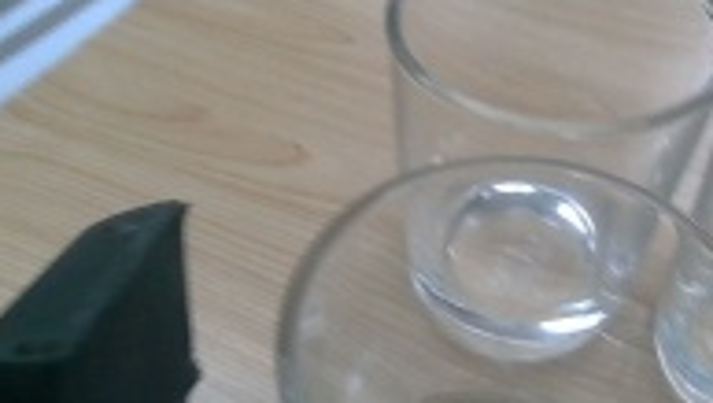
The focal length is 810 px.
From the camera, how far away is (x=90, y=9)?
0.32m

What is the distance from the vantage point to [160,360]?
8.7 cm

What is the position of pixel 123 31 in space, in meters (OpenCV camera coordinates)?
(-0.089, -0.066, 0.314)

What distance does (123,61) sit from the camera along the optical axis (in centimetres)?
30.1

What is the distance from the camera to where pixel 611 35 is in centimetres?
19.0

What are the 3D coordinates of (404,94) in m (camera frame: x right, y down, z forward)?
(0.010, -0.023, 0.170)

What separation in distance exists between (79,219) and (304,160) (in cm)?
7.1

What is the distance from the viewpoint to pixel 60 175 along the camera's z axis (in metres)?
0.26

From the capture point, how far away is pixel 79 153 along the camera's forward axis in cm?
26.7

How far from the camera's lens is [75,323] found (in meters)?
0.07

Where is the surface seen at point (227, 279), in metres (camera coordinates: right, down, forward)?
(-0.036, 0.022, 0.230)

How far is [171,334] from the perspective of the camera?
0.09 m

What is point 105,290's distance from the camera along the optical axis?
0.245 ft
